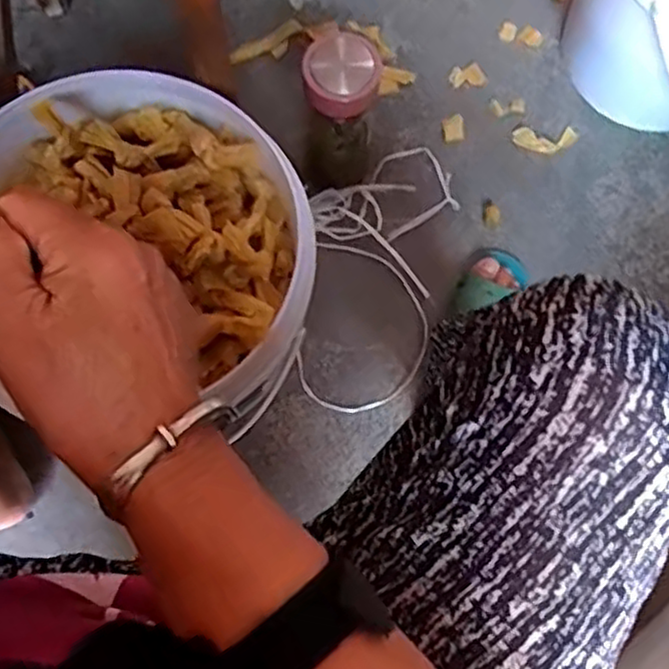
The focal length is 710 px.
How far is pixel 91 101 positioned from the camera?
532mm

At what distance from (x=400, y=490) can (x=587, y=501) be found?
80 millimetres

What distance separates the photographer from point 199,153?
511mm

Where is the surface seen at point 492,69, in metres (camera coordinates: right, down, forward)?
(0.183, -0.307, 0.820)

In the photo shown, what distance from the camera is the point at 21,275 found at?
9.22 inches

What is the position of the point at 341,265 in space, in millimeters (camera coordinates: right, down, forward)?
(7, -74, 760)

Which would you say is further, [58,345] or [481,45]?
[481,45]

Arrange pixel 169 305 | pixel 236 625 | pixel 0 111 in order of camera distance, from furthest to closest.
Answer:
pixel 0 111 → pixel 169 305 → pixel 236 625

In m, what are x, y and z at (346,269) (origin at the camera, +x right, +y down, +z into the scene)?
(0.012, -0.069, 0.760)

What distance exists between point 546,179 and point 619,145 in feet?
0.32

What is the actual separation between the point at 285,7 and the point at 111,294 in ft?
2.35

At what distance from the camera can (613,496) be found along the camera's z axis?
0.27 metres

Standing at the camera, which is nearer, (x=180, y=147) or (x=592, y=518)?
(x=592, y=518)

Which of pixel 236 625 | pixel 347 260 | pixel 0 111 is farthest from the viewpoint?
pixel 347 260

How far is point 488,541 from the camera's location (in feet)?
0.93

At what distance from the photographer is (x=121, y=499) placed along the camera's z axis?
9.03 inches

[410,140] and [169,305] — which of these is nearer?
[169,305]

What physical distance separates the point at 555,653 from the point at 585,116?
66.8 centimetres

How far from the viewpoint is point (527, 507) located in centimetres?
27.7

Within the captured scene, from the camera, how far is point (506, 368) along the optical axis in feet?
0.95

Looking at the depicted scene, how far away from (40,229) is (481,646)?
9.05 inches

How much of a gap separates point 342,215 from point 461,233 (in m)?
0.13

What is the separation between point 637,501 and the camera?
0.27 meters
